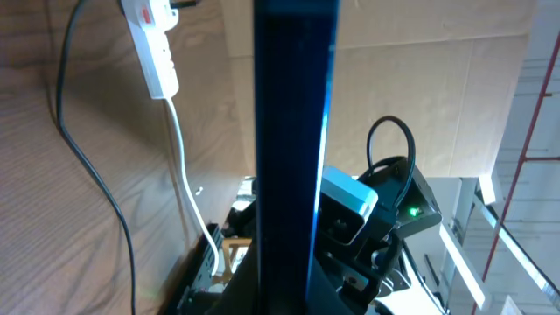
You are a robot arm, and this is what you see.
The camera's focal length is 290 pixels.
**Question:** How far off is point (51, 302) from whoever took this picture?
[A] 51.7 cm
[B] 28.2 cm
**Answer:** [B]

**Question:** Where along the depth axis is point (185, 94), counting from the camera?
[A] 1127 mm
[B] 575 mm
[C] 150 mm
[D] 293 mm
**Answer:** [B]

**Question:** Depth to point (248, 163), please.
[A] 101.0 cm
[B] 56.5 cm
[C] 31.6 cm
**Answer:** [A]

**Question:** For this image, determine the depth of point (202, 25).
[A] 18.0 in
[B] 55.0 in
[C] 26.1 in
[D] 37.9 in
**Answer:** [C]

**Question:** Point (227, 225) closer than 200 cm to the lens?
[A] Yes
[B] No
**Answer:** [A]

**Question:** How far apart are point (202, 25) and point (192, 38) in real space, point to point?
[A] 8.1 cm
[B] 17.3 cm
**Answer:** [A]

